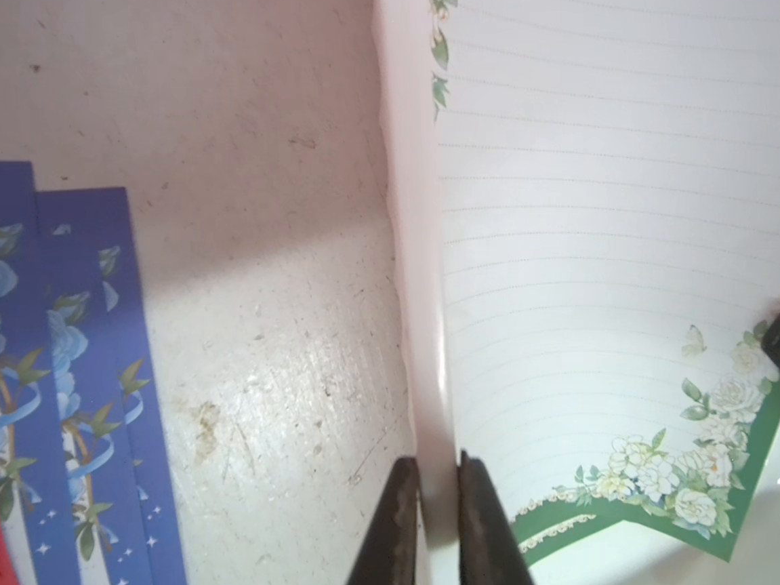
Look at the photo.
the stationery paper at (86, 215) left-right offset from the fingertips = Left 0.093 meters
up/down move to align with the stationery paper at (86, 215) (tool frame) = Up 0.036 meters
the stationery paper at (86, 215) ahead of fingertips along the gripper's axis = 0.047 meters
